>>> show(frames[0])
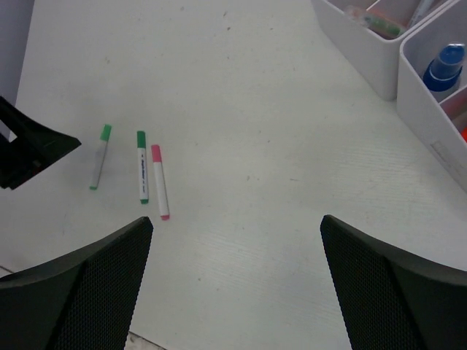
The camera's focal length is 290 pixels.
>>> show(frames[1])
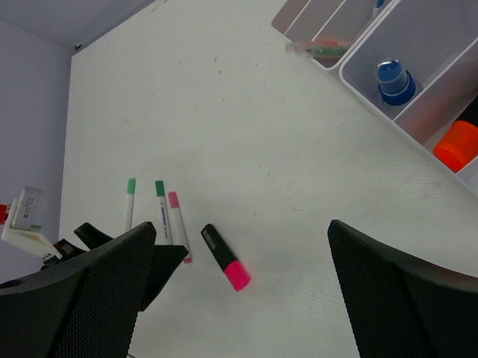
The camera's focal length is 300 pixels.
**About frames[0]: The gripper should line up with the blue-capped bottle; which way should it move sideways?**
right

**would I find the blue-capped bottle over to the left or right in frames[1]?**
right

